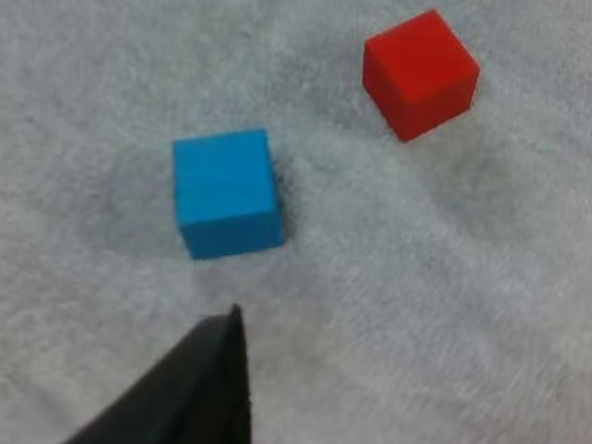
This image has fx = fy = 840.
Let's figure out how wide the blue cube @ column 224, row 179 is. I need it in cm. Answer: 3.9 centimeters
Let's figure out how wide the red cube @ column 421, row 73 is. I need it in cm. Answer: 4.9 centimeters
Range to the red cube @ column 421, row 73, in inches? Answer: 14.4 inches
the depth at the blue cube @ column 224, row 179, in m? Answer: 0.332 meters
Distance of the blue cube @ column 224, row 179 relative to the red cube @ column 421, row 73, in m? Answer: 0.097 meters
